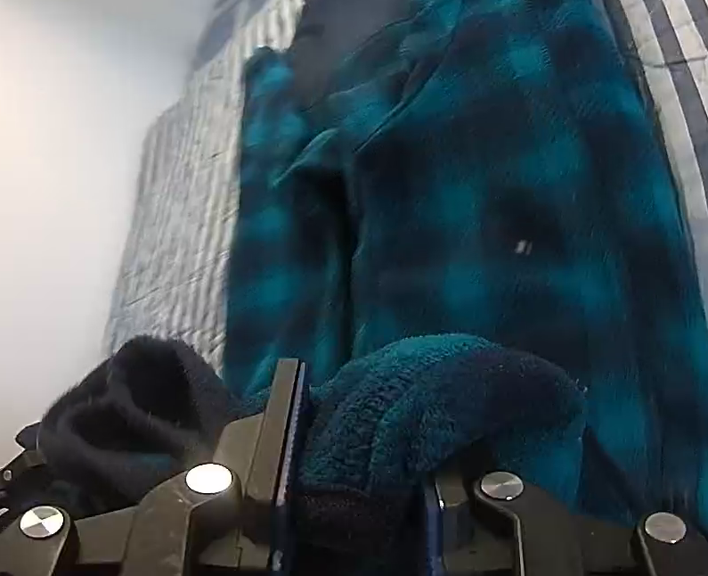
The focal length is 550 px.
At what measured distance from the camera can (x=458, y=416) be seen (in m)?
0.093

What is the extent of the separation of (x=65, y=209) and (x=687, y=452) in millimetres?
716

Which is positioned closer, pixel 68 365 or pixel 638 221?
pixel 638 221

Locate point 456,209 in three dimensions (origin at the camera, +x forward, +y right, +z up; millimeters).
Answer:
(240, 46, 34)

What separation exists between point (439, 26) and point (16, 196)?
589 mm

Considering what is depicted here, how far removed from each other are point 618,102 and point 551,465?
0.160 metres

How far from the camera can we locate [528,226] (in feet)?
0.710

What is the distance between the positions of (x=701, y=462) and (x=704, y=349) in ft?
0.131

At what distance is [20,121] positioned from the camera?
0.610 m

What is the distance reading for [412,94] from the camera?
25.9cm

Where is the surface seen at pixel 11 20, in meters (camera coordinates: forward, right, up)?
(0.601, -0.495, 0.370)

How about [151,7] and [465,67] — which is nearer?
[465,67]

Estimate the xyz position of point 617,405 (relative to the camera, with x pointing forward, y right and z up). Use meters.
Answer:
(0.176, 0.094, -0.044)

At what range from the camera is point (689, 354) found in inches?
6.60

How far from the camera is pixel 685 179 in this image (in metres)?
0.185

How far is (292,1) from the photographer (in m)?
0.510

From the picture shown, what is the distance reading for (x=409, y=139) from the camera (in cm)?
25.5

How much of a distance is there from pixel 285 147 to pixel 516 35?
18.5 cm

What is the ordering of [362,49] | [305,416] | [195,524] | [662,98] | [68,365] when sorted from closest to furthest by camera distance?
1. [195,524]
2. [305,416]
3. [662,98]
4. [362,49]
5. [68,365]

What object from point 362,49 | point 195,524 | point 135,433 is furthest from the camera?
point 362,49

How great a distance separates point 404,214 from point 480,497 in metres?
0.193

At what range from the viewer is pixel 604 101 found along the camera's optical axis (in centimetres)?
20.3
